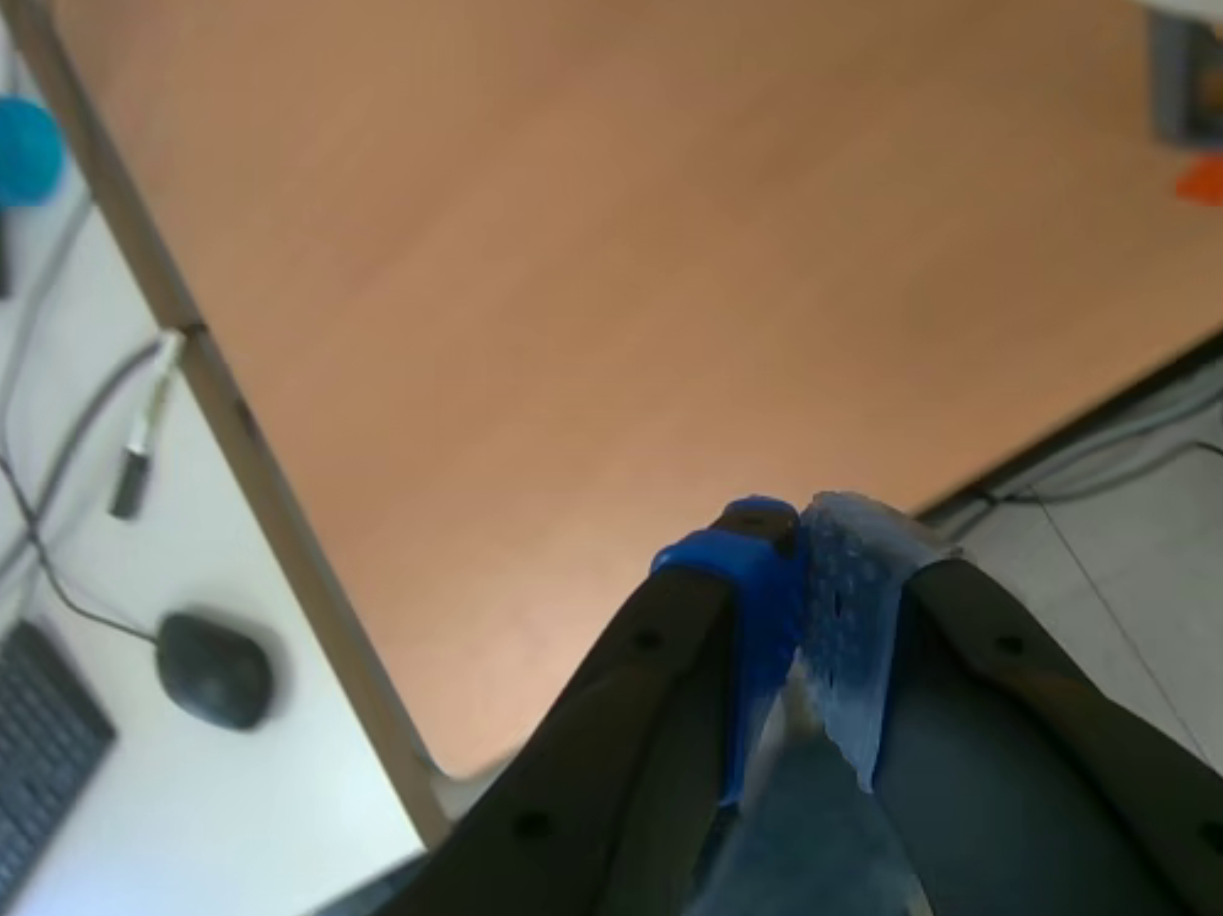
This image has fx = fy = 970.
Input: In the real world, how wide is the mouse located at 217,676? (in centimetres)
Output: 5.4 cm.
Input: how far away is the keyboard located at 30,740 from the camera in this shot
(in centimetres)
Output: 68.3 cm.
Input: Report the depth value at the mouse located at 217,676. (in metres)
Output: 0.575 m.
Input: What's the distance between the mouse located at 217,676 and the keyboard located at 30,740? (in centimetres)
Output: 23.0 cm.
